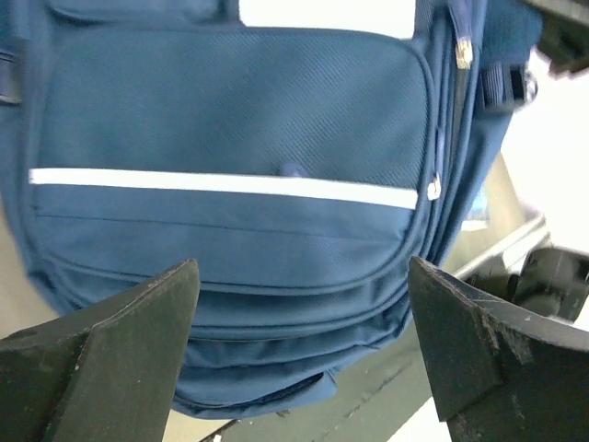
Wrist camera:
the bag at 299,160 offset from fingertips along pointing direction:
84mm.
